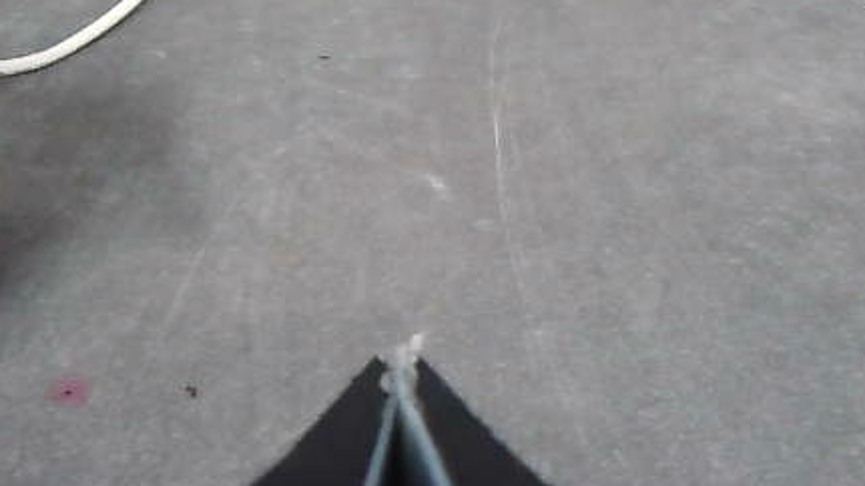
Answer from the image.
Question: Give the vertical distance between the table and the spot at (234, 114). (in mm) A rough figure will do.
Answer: 0

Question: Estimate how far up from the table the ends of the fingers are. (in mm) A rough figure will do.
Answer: 118

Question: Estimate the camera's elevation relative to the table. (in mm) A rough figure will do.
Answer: 214

